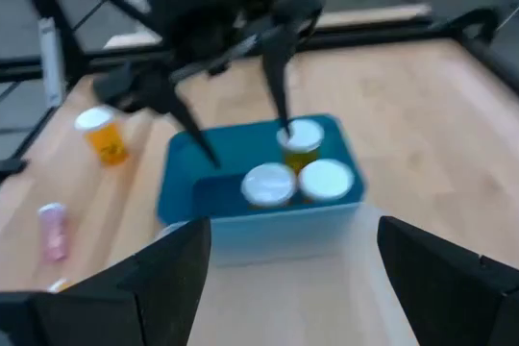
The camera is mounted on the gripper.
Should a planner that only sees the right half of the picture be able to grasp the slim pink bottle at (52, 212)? no
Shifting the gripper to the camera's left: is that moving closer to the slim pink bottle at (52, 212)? yes
